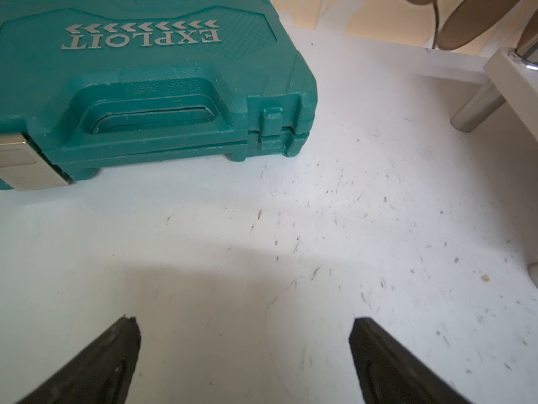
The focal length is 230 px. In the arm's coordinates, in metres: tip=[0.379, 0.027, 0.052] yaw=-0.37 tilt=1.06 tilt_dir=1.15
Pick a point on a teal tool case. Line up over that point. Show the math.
Teal tool case: pixel (119, 91)
Where the gripper would land: (239, 338)
Offset right in the picture ≈ -0.090 m
Offset up in the picture ≈ 0.138 m
Picture right, in the arm's axes = (cos(yaw), sin(yaw)) = (cos(-0.37), sin(-0.37)) = (0.932, -0.362)
Picture up, in the arm's axes = (-sin(yaw), cos(yaw)) = (0.362, 0.932)
Move = offset right × picture right + offset up × picture up = -0.090 × (0.932, -0.362) + 0.138 × (0.362, 0.932) = (-0.034, 0.161) m
Goal = tip + move = (0.379, 0.027) + (-0.034, 0.161) = (0.345, 0.188) m
Distance to move = √((-0.034)² + 0.161²) = 0.165 m
Already lined up (within 0.02 m)? 0.165 ≥ 0.02, so no
